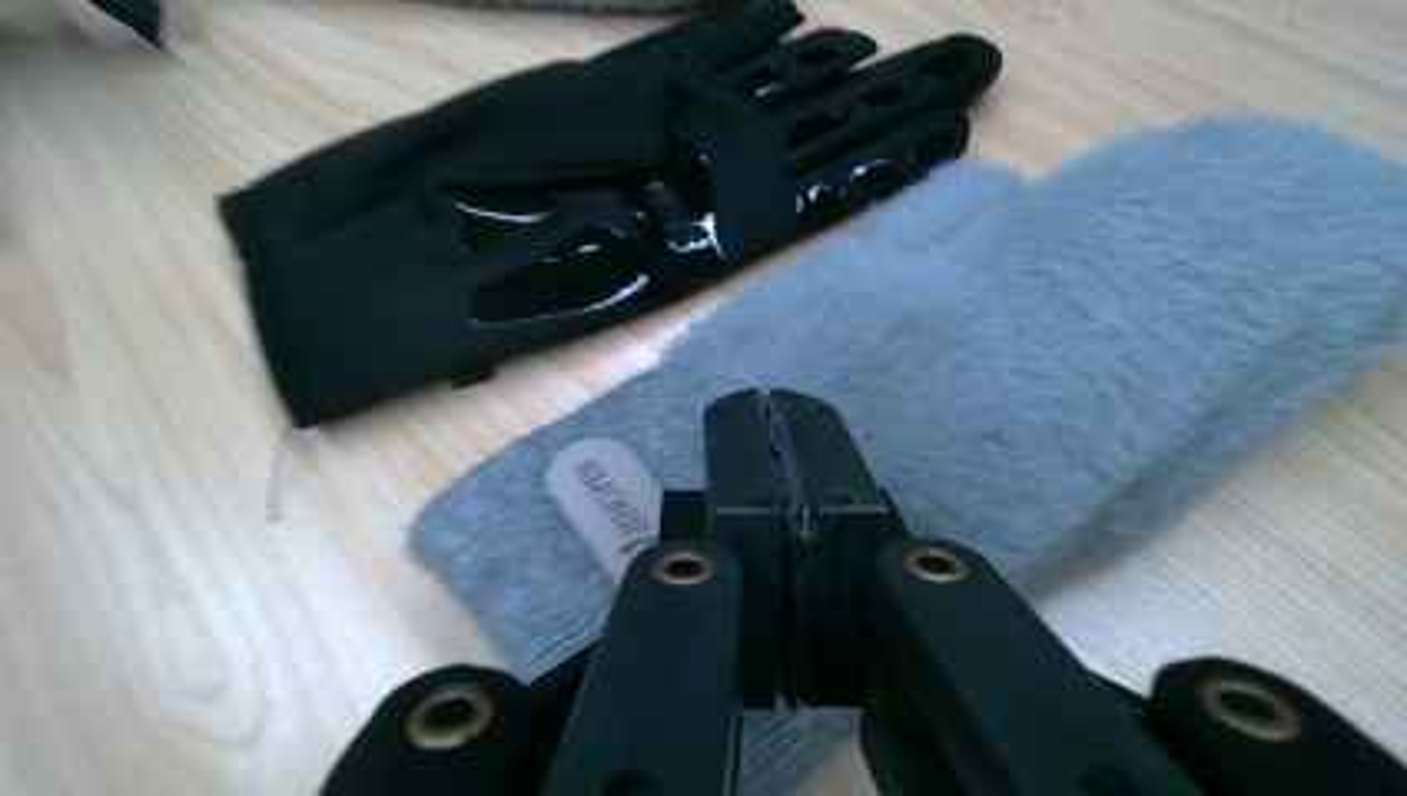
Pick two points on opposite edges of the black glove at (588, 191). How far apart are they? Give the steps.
True size ≈ 21.4 cm
Endpoints: (255, 319), (984, 40)
Size in pixels = √((984 - 255)² + (319 - 40)²) = 781 px
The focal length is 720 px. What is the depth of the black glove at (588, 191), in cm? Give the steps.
Distance from the camera = focal length × true size / size in pixels = 720 × 21.4 / 781 = 19.7 cm
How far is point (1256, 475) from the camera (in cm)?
16.2
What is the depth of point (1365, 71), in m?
0.23
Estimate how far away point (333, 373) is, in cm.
16.6
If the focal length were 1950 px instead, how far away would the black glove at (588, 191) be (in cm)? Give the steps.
Distance from the camera = focal length × true size / size in pixels = 1950 × 21.4 / 781 = 53.4 cm
